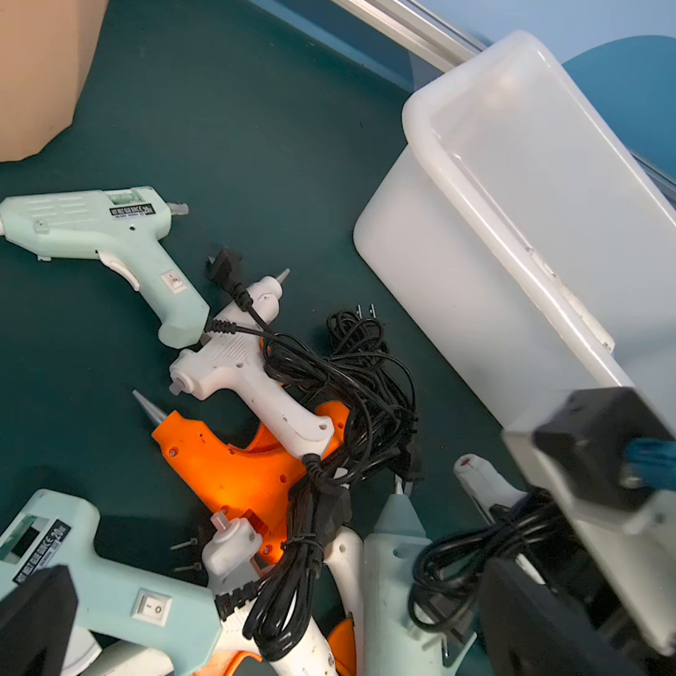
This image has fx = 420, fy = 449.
Relative to the small mint gun at [91, 227], is steering to the right a move away from or toward it? Away from.
Would the right arm have the shorter reach to the orange gun at [228, 466], if arms stood at the photo's left and right edges? No.
If the two vertical halves of the frame changed places, would the small mint gun at [91, 227] be found to the right of the centre line? Yes.
If the robot was trying to centre the orange gun at [228, 466], did its aim overshoot to the left? No.
